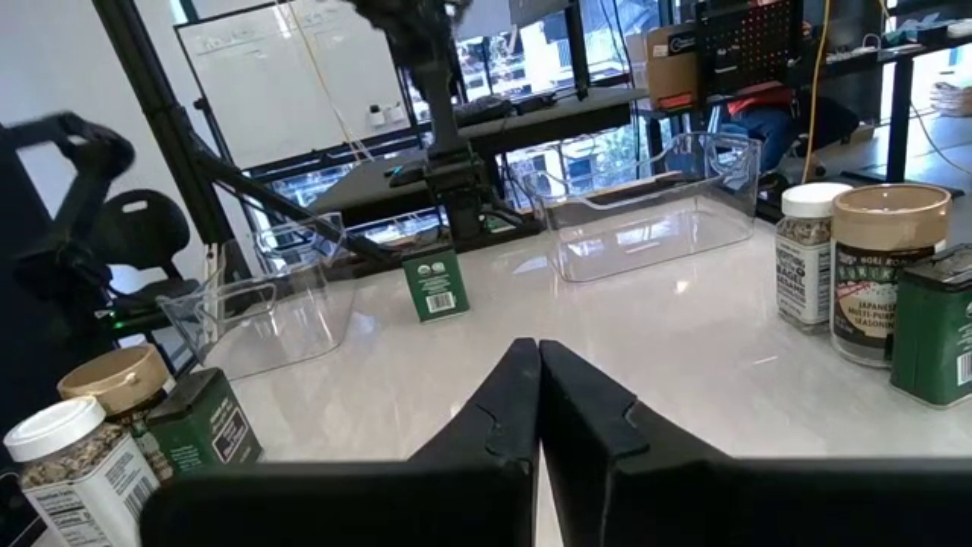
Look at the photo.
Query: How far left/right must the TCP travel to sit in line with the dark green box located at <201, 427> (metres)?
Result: The horizontal offset in the image from the tool tip to the dark green box located at <201, 427> is 0.201 metres to the left.
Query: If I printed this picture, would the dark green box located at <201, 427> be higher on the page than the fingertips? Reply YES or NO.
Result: NO.
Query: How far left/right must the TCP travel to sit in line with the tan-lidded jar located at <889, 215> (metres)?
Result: The horizontal offset in the image from the tool tip to the tan-lidded jar located at <889, 215> is 0.223 metres to the right.
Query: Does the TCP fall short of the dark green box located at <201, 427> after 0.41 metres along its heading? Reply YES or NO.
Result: NO
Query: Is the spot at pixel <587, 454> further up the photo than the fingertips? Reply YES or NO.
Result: NO.
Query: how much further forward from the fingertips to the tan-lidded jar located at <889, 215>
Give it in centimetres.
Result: Measured along the approach axis, the fingertips are short of the tan-lidded jar located at <889, 215> by 18.4 centimetres.
